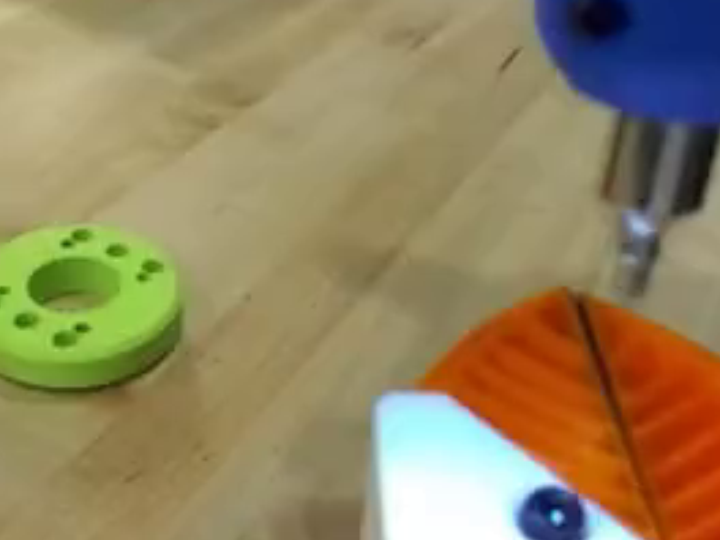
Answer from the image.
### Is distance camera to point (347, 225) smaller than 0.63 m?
Yep

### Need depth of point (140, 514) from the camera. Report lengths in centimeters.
34.2 cm

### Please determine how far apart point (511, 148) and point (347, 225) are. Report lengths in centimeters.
13.5 cm

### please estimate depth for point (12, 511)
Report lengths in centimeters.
33.6 cm

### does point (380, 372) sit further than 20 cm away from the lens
Yep

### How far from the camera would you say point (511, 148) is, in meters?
0.585 m

